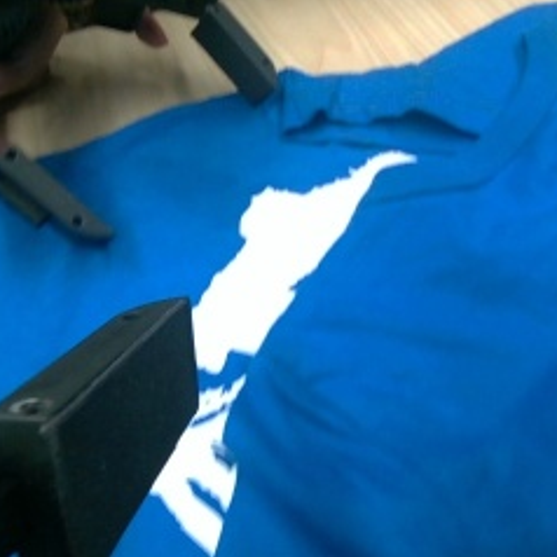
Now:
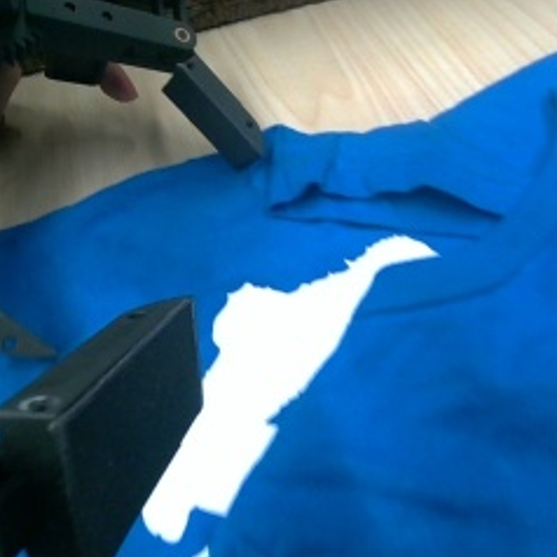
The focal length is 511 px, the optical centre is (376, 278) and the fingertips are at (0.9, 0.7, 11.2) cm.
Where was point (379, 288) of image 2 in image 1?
[377, 186]
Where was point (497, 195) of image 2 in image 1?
[475, 118]
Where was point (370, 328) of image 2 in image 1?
[371, 216]
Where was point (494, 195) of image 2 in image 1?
[473, 118]
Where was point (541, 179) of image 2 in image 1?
[512, 105]
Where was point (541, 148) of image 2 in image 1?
[512, 82]
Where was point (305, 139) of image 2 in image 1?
[311, 80]
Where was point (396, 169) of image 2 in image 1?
[390, 99]
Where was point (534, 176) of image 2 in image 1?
[506, 104]
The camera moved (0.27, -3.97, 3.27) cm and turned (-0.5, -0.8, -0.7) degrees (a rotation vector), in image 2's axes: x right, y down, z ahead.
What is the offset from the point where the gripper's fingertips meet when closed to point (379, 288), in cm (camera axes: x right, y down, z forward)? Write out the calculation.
Same point in image 1: (377, 186)
Lens distortion: small
Corrected for the turn = (377, 186) rotated by (0.5, 0.8, 0.7) degrees = (385, 181)
Parallax in y = 181 - 288 = -107 px
Pixels from centre = 181 - 278 = -97 px
Depth = (focal length × move down - pixels from centre × move ahead) / parallax = (511 × (-3.97) - (-97) × 3.27) / (-107) = (-2028.67 - (-317.19)) / (-107) = -1711.48 / (-107) = 16.0 cm
Right of the camera = (x - centre x) × depth / focal length = (379 - 376) × 16.0 / 511 = 0.1 cm
Down from the camera = (y - centre y) × depth / focal length = (288 - 278) × 16.0 / 511 = 0.3 cm
Offset = (right, down, depth) - fingertips = (0.1, 0.3, 16.0) - (0.9, 0.7, 11.2) = (-0.8, -0.4, 4.8) cm
Between the fingers? no
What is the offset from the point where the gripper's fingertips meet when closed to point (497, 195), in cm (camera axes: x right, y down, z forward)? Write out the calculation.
Same point in image 1: (475, 118)
Lens distortion: small
Corrected for the turn = (475, 118) rotated by (0.5, 0.8, 0.7) degrees = (485, 114)
Parallax in y = 114 - 195 = -81 px
Pixels from centre = 114 - 278 = -164 px
Depth = (focal length × move down - pixels from centre × move ahead) / parallax = (511 × (-3.97) - (-164) × 3.27) / (-81) = (-2028.67 - (-536.28)) / (-81) = -1492.39 / (-81) = 18.4 cm
Right of the camera = (x - centre x) × depth / focal length = (497 - 376) × 18.4 / 511 = 4.4 cm
Down from the camera = (y - centre y) × depth / focal length = (195 - 278) × 18.4 / 511 = -3.0 cm
Offset = (right, down, depth) - fingertips = (4.4, -3.0, 18.4) - (0.9, 0.7, 11.2) = (3.5, -3.7, 7.2) cm
Between the fingers? no
